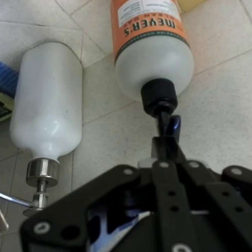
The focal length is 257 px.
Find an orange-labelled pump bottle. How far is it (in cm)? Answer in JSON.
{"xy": [154, 53], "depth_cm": 19.6}
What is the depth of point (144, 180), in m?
0.123
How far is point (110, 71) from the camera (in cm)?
32.5
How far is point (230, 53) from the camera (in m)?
0.236
